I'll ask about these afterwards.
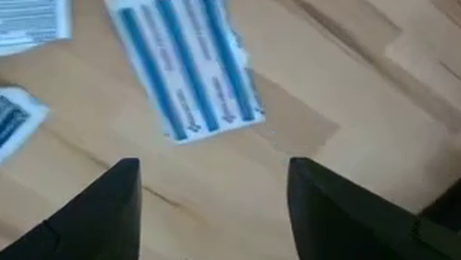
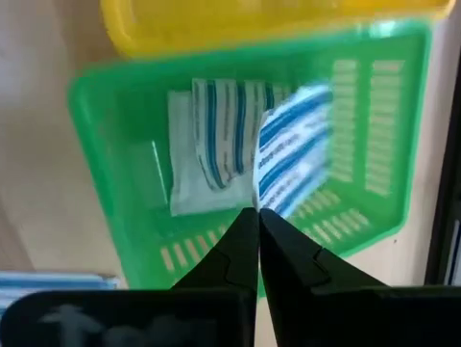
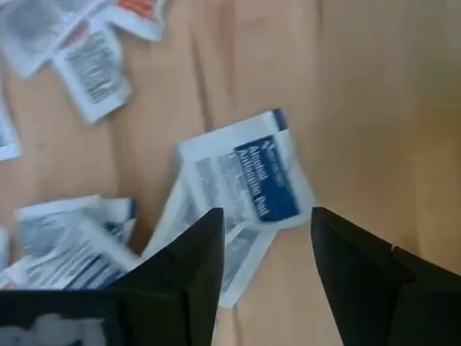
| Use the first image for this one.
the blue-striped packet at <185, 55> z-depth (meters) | 0.241 |
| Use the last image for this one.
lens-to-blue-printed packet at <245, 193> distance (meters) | 0.148 |
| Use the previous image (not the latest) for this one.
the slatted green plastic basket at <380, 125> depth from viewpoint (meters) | 0.171 |
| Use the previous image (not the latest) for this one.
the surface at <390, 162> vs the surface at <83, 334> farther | surface at <390, 162> |
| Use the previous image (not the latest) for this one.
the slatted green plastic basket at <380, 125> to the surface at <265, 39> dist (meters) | 0.098 |
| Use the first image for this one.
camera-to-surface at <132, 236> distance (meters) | 0.093 |
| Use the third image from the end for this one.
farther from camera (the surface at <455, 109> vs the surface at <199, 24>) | surface at <455, 109> |
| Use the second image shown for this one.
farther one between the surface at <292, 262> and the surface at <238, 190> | surface at <238, 190> |
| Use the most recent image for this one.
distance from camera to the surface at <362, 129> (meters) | 0.141 |
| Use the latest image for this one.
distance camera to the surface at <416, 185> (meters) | 0.141 |
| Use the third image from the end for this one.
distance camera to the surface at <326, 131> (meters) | 0.272 |
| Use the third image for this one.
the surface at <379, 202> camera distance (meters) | 0.144 |
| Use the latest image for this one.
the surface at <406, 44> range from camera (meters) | 0.134 |
